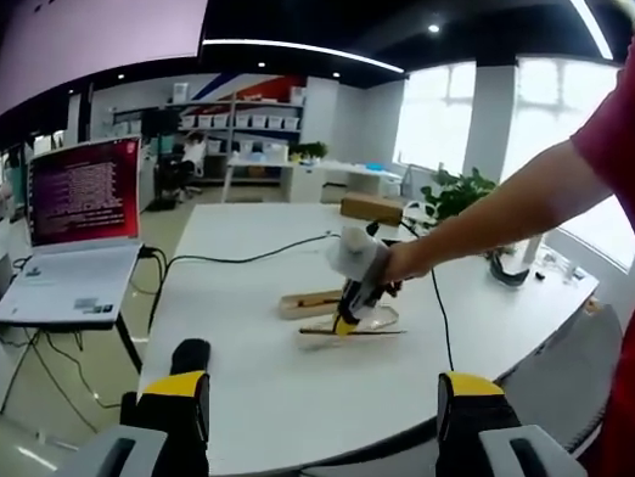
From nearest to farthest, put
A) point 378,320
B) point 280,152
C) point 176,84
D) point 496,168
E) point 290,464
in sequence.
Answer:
point 290,464, point 378,320, point 496,168, point 280,152, point 176,84

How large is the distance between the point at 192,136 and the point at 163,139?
5.930 ft

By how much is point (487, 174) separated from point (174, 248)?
12.139 feet

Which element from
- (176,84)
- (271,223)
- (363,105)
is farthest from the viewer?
(363,105)

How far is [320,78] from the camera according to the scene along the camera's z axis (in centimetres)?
537.9

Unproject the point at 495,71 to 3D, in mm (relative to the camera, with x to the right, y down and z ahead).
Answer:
(2196, -2212, 2159)

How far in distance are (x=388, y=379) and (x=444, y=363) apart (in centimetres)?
13.1

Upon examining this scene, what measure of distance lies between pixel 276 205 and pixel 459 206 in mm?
895

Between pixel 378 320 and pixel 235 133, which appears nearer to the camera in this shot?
pixel 378 320

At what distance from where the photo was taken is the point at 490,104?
236.6cm

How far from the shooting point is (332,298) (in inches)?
22.38

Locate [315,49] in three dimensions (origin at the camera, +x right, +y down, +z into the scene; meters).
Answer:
(-0.085, -3.263, 3.555)

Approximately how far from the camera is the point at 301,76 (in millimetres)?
5375

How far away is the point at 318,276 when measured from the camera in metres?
0.680

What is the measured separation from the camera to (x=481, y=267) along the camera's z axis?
0.877 meters

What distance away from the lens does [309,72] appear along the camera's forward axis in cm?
534.0

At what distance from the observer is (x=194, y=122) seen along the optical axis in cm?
496.8

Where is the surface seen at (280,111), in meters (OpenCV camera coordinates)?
(-0.886, -2.957, 5.432)

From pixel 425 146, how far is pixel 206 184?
4386mm

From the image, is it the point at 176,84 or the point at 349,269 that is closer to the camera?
the point at 349,269

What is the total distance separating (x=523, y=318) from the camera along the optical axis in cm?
55.9

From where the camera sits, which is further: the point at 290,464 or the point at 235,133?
the point at 235,133

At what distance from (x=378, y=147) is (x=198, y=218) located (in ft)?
16.493
